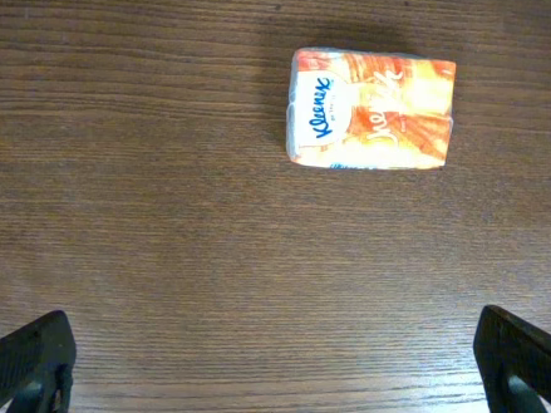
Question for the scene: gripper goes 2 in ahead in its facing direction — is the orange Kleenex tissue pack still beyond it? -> yes
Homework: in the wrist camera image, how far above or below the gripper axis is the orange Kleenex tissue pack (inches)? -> up: 0.8 in
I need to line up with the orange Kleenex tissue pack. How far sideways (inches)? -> right: 1.7 in
